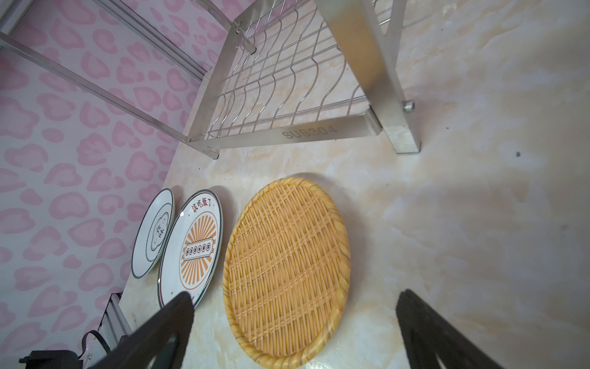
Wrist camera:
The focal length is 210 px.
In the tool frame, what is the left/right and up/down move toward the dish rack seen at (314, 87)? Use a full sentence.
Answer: The gripper should go 30 millimetres to the right and 72 millimetres up.
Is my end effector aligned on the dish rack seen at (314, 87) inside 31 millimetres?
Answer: no
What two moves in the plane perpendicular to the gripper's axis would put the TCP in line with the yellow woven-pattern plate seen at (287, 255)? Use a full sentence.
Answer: Move the gripper 7 millimetres to the left and 83 millimetres down.
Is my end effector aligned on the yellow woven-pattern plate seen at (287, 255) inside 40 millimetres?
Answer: no
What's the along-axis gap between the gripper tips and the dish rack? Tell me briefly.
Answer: 279 millimetres in the pointing direction.
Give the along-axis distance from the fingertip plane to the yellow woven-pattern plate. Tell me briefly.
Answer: 113 millimetres.
